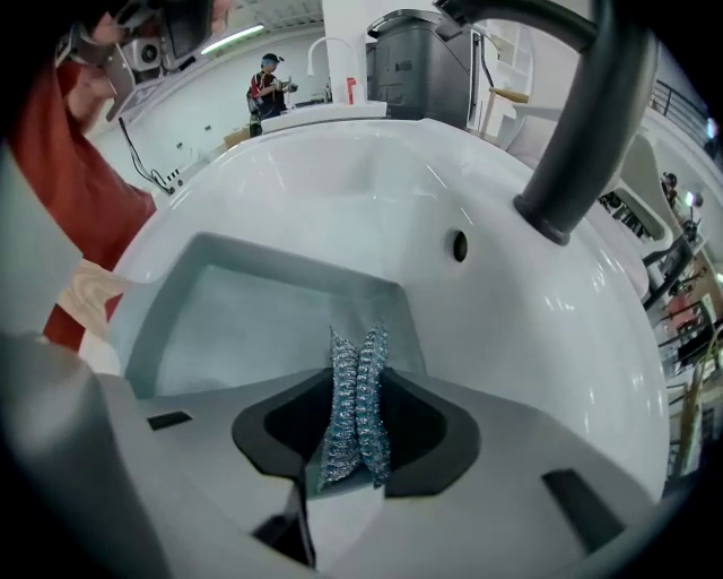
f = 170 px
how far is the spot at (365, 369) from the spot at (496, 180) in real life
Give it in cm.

Around 16.9 centimetres

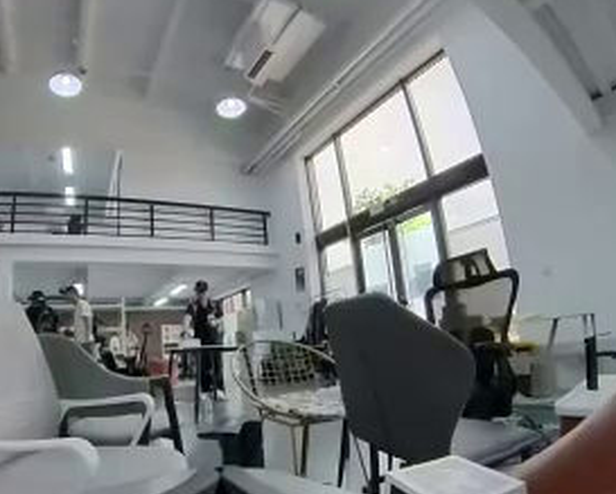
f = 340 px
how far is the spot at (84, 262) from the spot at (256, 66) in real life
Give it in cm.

Around 405.6 centimetres

